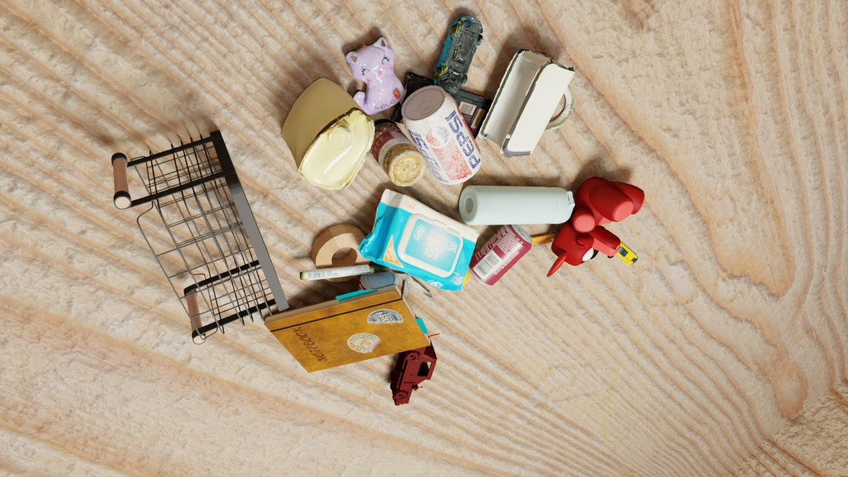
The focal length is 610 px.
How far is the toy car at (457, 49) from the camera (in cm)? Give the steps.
Edges: (473, 17), (445, 90)
Actual span: about 11.0 cm
Span in pixels = sqrt((473 - 445)^2 + (90 - 17)^2) = 78 px
Depth = focal length * actual span / span in pixels = 610 * 11.0 / 78 = 86.0 cm
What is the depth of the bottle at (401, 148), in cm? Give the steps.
Edges: (375, 122), (420, 178)
Actual span: about 10.1 cm
Span in pixels = sqrt((420 - 375)^2 + (178 - 122)^2) = 72 px
Depth = focal length * actual span / span in pixels = 610 * 10.1 / 72 = 85.6 cm
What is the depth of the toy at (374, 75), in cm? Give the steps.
Edges: (365, 45), (383, 111)
Actual span: about 9.2 cm
Span in pixels = sqrt((383 - 365)^2 + (111 - 45)^2) = 68 px
Depth = focal length * actual span / span in pixels = 610 * 9.2 / 68 = 82.5 cm
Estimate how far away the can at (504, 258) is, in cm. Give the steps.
Edges: (476, 277), (525, 230)
Actual span: about 12.0 cm
Span in pixels = sqrt((525 - 476)^2 + (277 - 230)^2) = 68 px
Depth = focal length * actual span / span in pixels = 610 * 12.0 / 68 = 107.6 cm
